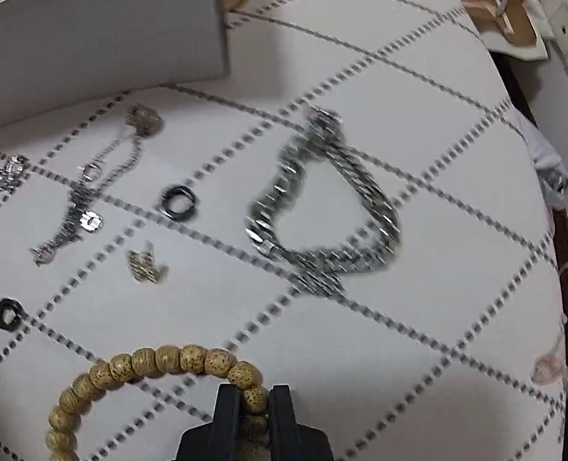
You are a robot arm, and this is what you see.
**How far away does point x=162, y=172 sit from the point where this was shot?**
144 mm

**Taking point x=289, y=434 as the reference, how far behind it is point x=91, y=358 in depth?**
31 mm

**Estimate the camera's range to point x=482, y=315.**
134 mm

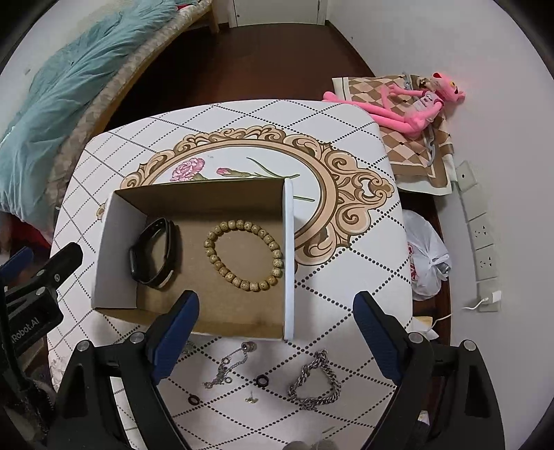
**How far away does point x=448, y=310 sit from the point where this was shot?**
509 mm

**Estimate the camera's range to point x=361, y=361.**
181 mm

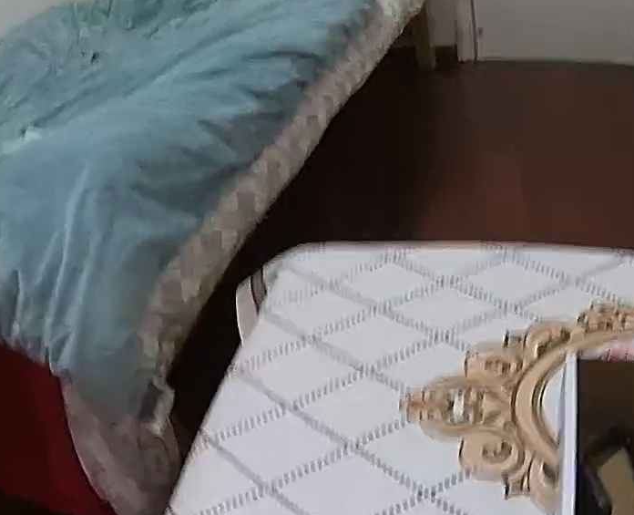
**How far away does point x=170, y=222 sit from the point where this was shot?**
561 mm

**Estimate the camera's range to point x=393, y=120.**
1900 mm

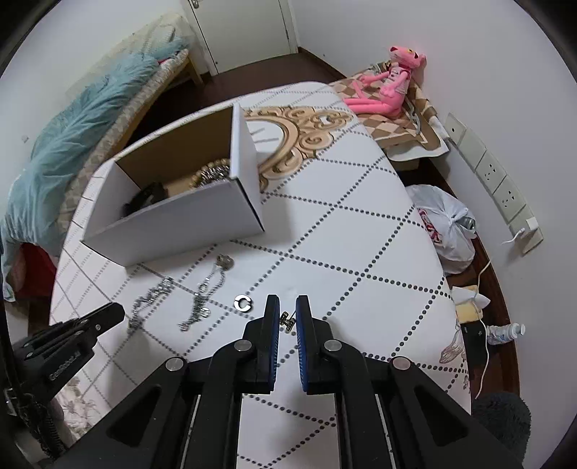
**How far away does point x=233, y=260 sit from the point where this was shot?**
189 mm

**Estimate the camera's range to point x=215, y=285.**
181 mm

